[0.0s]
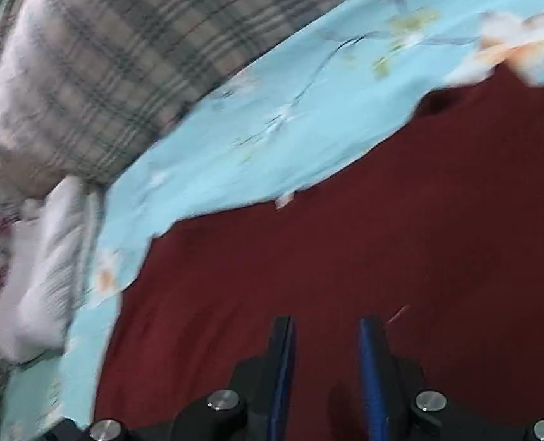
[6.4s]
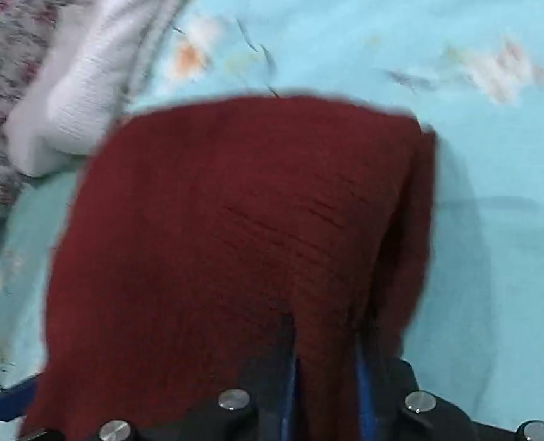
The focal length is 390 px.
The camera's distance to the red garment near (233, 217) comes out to 13.6 cm.
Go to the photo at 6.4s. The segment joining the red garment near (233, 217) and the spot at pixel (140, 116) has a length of 12.2 cm.
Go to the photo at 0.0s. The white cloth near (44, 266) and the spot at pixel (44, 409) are 24.7 cm apart.
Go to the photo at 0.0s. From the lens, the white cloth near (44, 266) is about 60.5 cm away.
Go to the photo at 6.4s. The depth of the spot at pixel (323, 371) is 9.4 cm.
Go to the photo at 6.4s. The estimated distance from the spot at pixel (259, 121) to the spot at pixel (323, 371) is 11.3 cm.
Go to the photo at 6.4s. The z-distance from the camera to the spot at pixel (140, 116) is 21.9 cm.
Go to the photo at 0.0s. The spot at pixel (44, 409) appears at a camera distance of 51.6 cm.
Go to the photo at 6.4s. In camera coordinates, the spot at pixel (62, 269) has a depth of 18.6 cm.
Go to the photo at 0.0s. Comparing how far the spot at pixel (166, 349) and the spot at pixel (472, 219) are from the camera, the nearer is the spot at pixel (472, 219).
